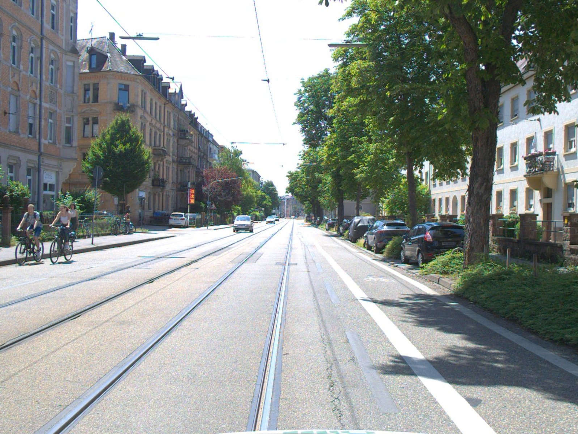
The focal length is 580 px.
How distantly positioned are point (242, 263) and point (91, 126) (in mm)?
49129

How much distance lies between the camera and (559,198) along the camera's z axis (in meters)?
32.3

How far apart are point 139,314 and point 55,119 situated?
37331 millimetres

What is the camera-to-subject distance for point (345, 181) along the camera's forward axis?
46117mm

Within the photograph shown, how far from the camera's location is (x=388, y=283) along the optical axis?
14.2m

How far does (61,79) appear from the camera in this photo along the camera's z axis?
42.7 meters

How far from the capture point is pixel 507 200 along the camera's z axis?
39912mm

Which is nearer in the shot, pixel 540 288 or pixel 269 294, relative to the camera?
pixel 540 288

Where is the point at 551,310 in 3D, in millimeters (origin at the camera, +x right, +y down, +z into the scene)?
(3801, 1293, 8392)

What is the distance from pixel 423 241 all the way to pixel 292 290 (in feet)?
26.8

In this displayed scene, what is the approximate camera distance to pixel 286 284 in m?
12.8

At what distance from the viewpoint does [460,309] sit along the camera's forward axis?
33.5 ft

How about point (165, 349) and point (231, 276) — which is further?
point (231, 276)

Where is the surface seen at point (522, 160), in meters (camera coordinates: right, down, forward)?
(15.17, -3.52, 37.66)

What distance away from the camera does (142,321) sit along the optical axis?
828cm

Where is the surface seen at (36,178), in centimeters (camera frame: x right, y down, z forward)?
(-1692, -245, 3938)

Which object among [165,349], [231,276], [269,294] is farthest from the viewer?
[231,276]

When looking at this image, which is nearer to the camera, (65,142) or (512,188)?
(512,188)

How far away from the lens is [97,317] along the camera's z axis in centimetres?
844

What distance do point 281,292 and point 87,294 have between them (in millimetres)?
3713

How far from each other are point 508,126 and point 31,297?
36.4m

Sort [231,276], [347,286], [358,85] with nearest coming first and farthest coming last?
[347,286], [231,276], [358,85]

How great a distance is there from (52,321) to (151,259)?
11424 mm
